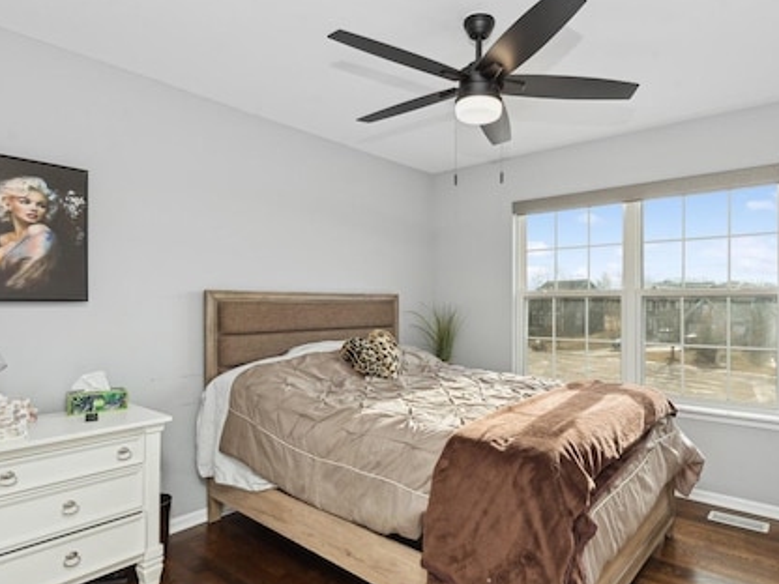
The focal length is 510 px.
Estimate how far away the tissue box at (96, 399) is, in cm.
240.2
